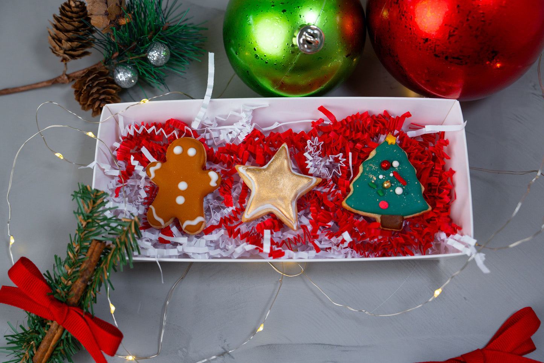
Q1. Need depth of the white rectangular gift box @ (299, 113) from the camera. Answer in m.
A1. Somewhere near 0.299 meters.

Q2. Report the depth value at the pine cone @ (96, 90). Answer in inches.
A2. 12.1 inches.

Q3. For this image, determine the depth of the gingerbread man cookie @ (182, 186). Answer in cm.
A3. Looks like 28.6 centimeters.

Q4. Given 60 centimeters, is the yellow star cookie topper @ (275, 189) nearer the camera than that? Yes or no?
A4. Yes

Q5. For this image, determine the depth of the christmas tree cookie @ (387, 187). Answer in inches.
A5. 11.1 inches or so.

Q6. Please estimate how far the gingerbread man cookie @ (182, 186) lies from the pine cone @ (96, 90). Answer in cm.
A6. 8.8 centimeters or so.

